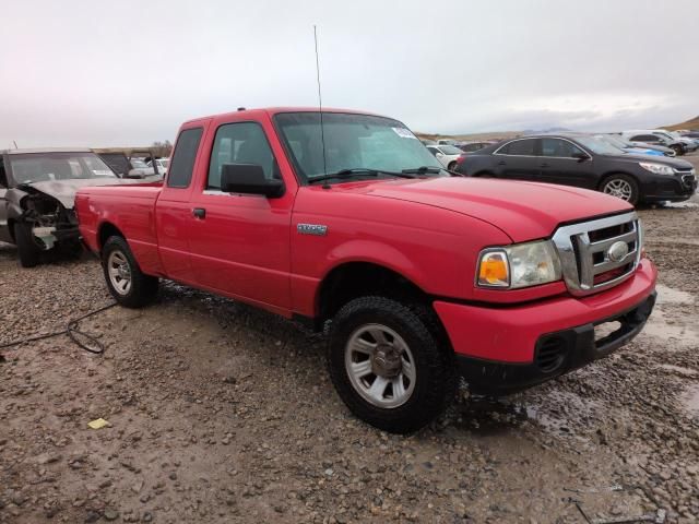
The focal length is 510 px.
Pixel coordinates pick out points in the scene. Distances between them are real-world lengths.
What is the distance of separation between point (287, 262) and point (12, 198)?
6.25 m

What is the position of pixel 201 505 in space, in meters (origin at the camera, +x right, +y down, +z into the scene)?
(-0.69, 1.15, 2.39)

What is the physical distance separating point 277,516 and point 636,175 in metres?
9.61

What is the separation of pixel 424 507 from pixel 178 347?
2.60m

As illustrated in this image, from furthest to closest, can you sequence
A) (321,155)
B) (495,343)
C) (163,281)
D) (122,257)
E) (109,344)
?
(163,281), (122,257), (109,344), (321,155), (495,343)

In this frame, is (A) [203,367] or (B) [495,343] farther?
(A) [203,367]

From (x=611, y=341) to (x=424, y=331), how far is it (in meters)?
0.97

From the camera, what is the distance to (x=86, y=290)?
6035 mm

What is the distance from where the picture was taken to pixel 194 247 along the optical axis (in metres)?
3.98

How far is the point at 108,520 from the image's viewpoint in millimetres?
2318

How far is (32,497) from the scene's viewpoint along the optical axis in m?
2.46

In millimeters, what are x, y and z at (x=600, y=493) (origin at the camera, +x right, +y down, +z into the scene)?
(1153, 1067, 2340)

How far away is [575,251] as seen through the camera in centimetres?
249

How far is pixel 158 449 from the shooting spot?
9.30 ft

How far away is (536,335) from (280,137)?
2055 mm

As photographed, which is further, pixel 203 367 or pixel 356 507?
pixel 203 367

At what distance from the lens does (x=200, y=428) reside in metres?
3.03

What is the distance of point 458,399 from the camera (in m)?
3.23

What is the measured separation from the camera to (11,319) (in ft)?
16.7

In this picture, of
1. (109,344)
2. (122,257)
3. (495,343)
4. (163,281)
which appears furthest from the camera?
(163,281)

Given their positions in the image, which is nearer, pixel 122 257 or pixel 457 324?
pixel 457 324

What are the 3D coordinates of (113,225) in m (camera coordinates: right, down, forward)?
(-2.38, -0.37, 5.12)

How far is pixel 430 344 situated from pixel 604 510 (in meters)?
1.03
